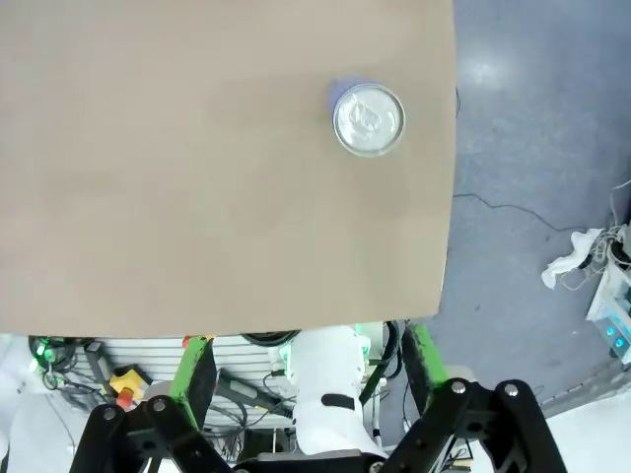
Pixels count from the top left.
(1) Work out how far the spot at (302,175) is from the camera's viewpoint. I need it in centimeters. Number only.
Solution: 39.8
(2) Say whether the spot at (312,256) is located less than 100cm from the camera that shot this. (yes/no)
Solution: yes
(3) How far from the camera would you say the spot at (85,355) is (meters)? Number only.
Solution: 0.705
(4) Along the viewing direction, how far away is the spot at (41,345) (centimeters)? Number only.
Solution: 68.3
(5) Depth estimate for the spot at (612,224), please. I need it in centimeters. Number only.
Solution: 145.4
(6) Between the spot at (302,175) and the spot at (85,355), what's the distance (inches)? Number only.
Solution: 28.0
